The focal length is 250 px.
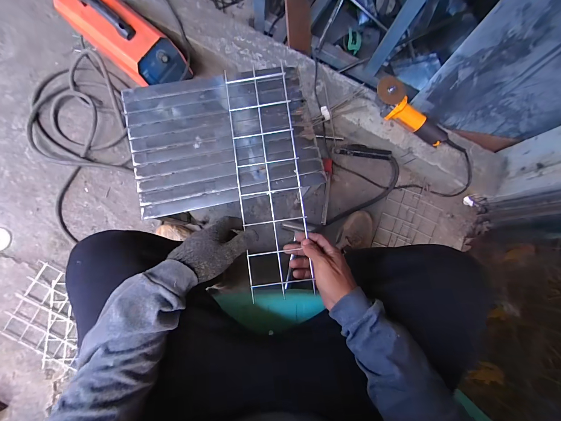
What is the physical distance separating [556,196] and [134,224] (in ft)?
4.088

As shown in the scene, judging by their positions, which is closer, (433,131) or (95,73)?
(433,131)

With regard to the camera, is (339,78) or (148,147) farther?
(339,78)

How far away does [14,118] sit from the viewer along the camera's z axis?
0.827 metres

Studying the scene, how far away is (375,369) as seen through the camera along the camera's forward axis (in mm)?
328

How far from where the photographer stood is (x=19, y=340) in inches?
29.42

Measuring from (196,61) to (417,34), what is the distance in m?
0.945

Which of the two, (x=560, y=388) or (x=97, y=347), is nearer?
(x=97, y=347)

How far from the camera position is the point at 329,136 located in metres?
0.884

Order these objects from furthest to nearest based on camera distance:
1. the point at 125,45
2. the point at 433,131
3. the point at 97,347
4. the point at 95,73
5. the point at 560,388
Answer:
the point at 95,73, the point at 433,131, the point at 125,45, the point at 560,388, the point at 97,347

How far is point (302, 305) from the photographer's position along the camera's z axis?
49.4 centimetres

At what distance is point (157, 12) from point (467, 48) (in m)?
0.956

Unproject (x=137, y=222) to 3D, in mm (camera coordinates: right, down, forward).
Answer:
(-471, 39, 819)

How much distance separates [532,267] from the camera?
614 mm

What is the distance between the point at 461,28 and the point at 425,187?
0.781 metres

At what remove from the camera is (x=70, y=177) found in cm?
82.0

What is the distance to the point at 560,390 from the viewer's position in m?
0.527

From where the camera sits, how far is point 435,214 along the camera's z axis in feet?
2.907

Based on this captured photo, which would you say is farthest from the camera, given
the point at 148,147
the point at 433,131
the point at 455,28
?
the point at 455,28

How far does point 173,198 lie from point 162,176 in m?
0.045

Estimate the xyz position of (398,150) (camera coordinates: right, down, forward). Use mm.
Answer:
(397, -202, 834)

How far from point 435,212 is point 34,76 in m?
1.492

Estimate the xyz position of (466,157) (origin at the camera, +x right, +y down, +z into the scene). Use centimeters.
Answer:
(61.3, -17.4, 81.7)
